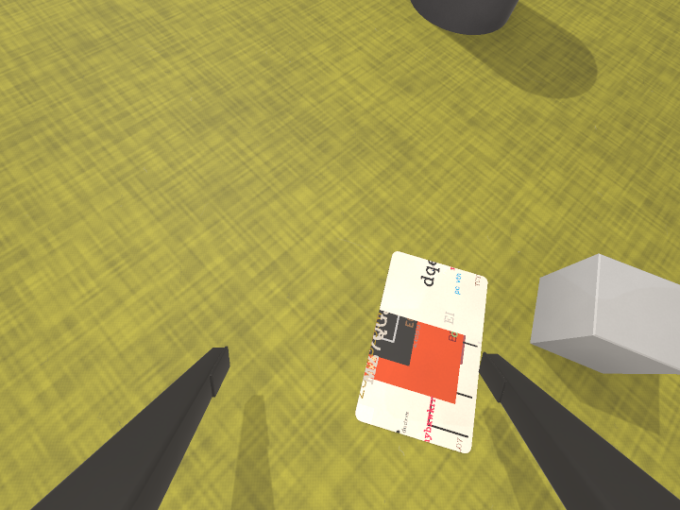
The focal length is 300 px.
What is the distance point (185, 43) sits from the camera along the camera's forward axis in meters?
0.211

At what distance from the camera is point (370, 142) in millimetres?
193

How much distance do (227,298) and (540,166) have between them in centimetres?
21.0

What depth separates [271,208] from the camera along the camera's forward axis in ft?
0.558

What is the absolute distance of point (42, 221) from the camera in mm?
156

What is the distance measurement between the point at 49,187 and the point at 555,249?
28.7 cm

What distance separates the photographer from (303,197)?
0.572 feet

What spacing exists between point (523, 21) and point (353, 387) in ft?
1.050

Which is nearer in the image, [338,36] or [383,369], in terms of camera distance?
[383,369]

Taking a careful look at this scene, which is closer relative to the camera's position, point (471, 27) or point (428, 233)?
point (428, 233)

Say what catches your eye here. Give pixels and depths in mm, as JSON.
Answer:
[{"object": "block", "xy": [609, 317], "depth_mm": 122}, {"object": "card", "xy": [426, 353], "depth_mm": 147}]

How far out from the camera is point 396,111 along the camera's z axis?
0.671ft

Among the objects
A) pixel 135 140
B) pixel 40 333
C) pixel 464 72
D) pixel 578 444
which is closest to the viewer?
pixel 578 444

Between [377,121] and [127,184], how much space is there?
0.156 m

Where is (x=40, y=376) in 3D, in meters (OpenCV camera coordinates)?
(-0.131, 0.053, 0.131)

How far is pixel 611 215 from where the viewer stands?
0.188 meters

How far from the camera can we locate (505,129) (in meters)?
0.207

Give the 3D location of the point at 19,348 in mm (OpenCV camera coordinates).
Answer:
(-144, 42, 135)
